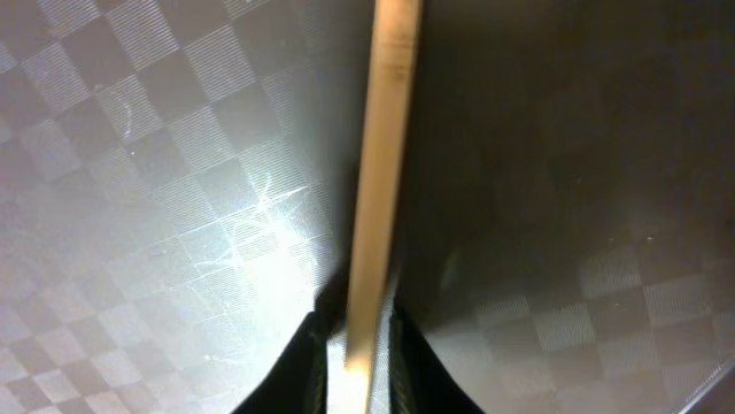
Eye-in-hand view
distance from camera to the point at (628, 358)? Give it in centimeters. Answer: About 9.4 centimeters from the camera.
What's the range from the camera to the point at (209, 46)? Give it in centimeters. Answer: Roughly 7.9 centimeters.
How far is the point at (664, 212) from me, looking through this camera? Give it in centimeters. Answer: 8.1 centimeters, roughly.
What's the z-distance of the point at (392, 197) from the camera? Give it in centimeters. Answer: Somewhere near 8.0 centimeters.
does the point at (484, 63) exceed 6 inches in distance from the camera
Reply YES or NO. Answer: NO
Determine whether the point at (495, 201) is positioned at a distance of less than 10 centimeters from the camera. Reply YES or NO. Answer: YES
